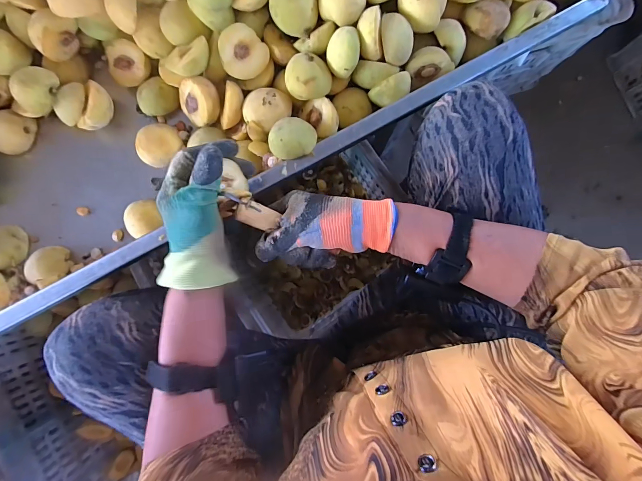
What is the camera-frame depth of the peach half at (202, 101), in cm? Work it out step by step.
Edges: (199, 76), (199, 127)
Real span parallel to the image plane: about 7.0 cm
Span in the image = 127 - 76 = 51 px
Focal length: about 330 px
Distance = focal length * real span / span in the image = 330 * 7.0 / 51 = 45.3 cm
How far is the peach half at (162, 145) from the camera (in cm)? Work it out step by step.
Edges: (134, 145), (183, 145)
Real span parallel to the image plane: about 6.8 cm
Span in the image = 183 - 134 = 49 px
Distance = focal length * real span / span in the image = 330 * 6.8 / 49 = 45.8 cm
